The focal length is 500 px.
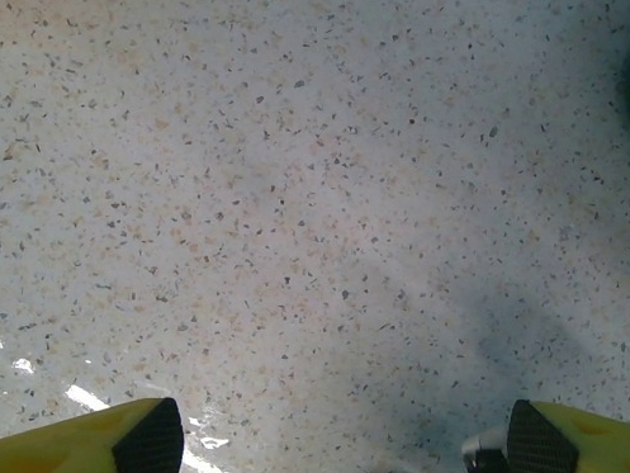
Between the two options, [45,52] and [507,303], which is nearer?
[45,52]

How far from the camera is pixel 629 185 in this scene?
0.246 meters

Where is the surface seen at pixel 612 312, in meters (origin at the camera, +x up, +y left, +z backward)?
(-0.040, -0.157, -0.250)

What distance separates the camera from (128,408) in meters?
0.085

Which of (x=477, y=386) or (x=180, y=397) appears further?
(x=477, y=386)

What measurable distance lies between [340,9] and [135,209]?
0.125 m

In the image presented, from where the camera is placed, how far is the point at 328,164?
0.223 metres

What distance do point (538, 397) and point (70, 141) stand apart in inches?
9.90

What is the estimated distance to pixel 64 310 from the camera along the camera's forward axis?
0.694 feet

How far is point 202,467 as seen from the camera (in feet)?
0.738

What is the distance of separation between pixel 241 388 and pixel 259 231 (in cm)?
7.2

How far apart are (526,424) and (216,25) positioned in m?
0.193

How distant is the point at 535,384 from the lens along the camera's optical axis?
247 millimetres

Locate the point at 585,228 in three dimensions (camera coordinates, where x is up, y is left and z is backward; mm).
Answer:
(4, -138, -244)

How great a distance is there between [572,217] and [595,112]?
54mm

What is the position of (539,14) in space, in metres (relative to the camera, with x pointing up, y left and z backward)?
(0.107, -0.108, -0.232)

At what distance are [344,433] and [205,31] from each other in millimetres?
192

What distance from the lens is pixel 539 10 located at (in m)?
0.232

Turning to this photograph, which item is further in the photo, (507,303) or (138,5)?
(507,303)

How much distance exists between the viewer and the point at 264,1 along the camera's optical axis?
214 millimetres

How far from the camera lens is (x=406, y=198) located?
23.0 cm
